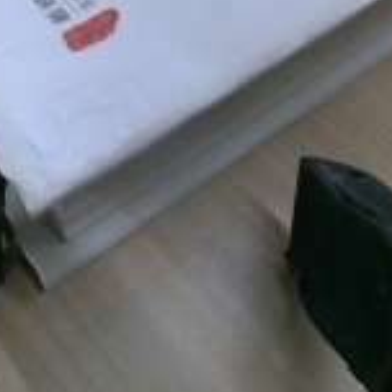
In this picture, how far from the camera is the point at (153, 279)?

11.0cm

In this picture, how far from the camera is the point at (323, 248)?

8.8cm

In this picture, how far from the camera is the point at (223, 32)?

8.7cm

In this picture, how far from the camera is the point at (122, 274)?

11.0cm

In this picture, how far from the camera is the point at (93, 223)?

10.9cm

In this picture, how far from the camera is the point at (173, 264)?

11.3cm

